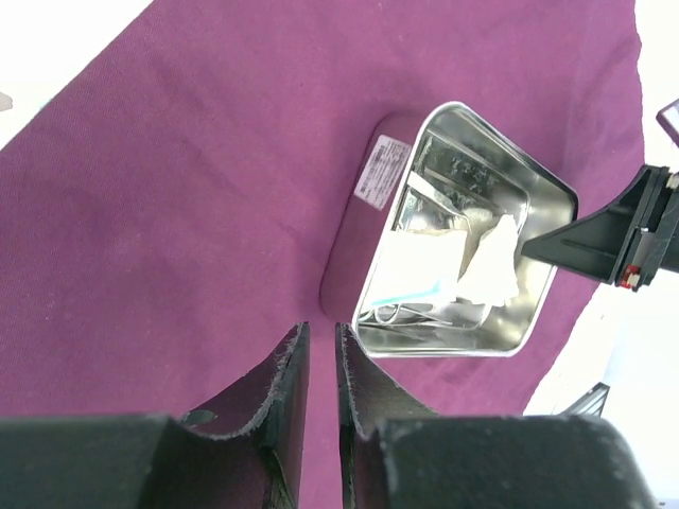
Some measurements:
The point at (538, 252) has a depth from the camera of 37.7 cm.
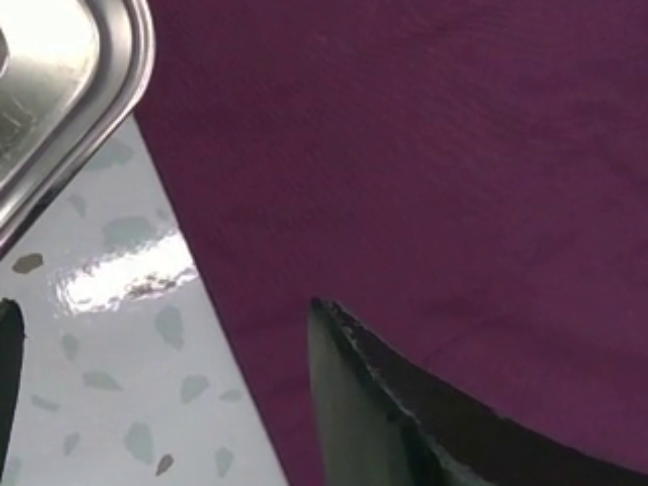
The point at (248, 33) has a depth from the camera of 26.9 cm.
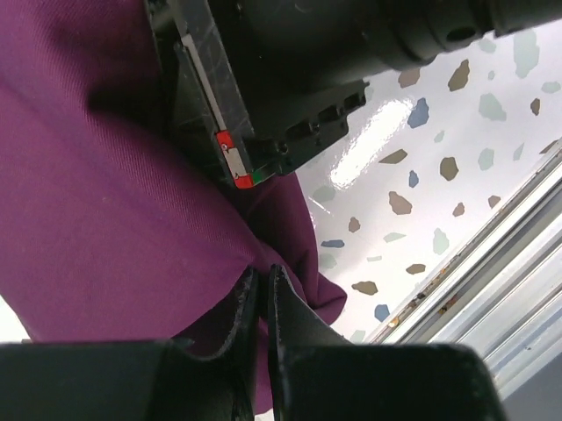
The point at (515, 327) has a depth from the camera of 26.4 cm.
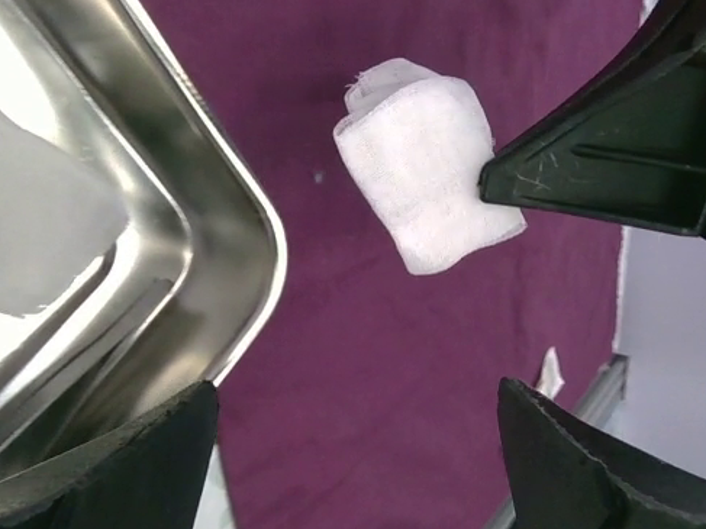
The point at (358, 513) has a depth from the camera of 34.0 cm.
